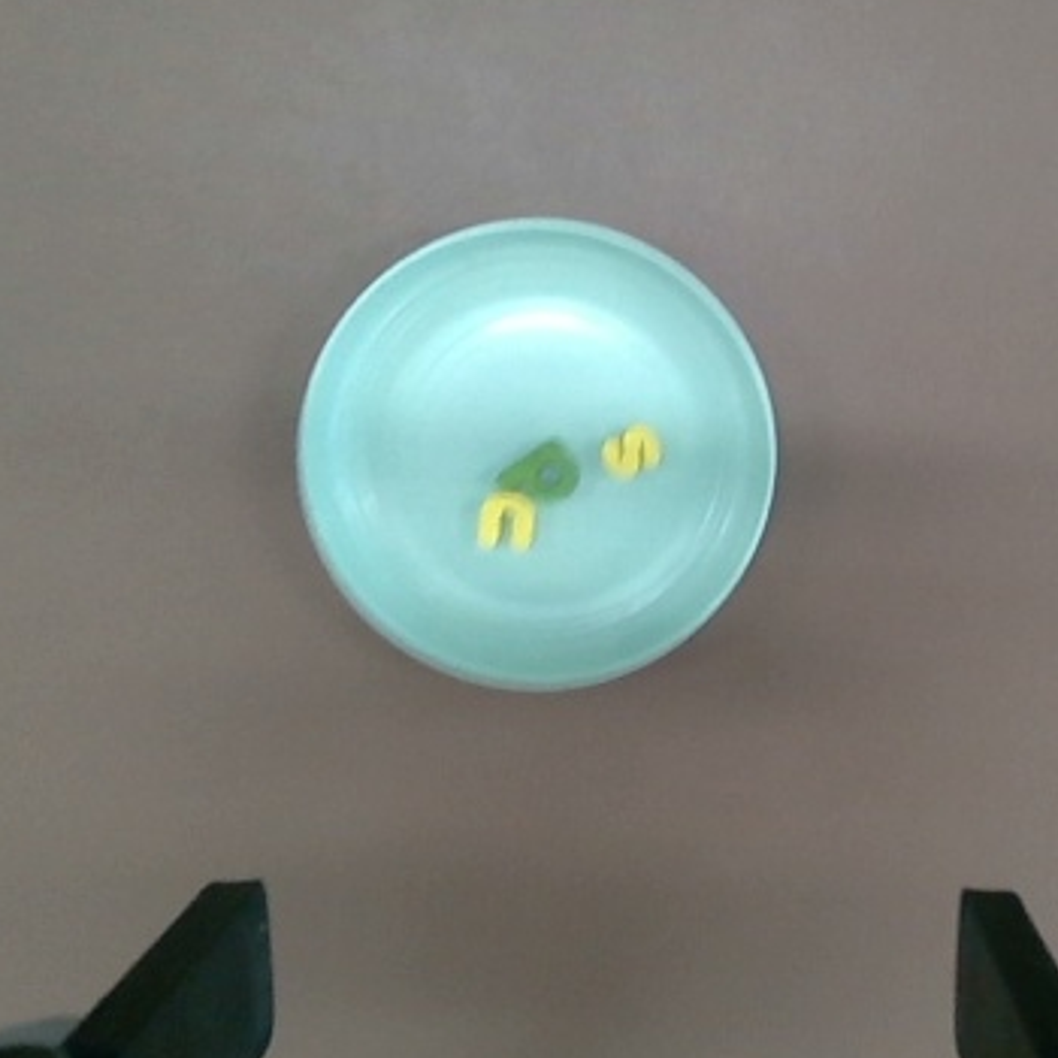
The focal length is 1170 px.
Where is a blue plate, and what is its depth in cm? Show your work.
Location: (536, 427)
Endpoints: (300, 454), (775, 454)
Size in the image = 775 - 300 = 475 px
Real size ≈ 19.8 cm
Distance = focal length · real size / size in the image = 1170 · 19.8 / 475 = 48.8 cm
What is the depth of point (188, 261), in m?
0.49
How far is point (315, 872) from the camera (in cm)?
54.1
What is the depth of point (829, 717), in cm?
55.1
